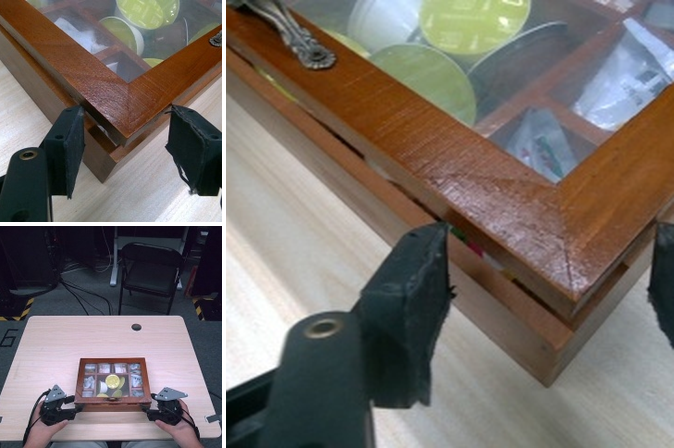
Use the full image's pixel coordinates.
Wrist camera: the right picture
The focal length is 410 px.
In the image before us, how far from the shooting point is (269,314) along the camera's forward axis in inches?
6.76

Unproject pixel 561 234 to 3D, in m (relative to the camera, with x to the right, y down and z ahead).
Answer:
(0.023, 0.002, 0.081)

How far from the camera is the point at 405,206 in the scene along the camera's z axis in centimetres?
11.0

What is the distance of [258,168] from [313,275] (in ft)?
0.24

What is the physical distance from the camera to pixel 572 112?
0.14 metres

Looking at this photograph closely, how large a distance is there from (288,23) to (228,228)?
3.93 inches

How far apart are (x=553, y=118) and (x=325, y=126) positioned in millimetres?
74

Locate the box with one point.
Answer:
[510, 204]

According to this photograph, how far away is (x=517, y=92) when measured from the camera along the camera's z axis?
0.479ft

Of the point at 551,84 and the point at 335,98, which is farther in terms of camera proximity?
the point at 551,84

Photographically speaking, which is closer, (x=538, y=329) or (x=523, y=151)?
(x=538, y=329)

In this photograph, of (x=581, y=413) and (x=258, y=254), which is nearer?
(x=581, y=413)

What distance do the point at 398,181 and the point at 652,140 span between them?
0.06 metres

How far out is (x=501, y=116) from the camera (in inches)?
5.52

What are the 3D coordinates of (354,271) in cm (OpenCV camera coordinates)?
(-3.9, 2.0, 17.6)

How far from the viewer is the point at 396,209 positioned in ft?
0.37

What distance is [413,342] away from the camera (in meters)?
0.07

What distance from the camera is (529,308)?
0.287 ft
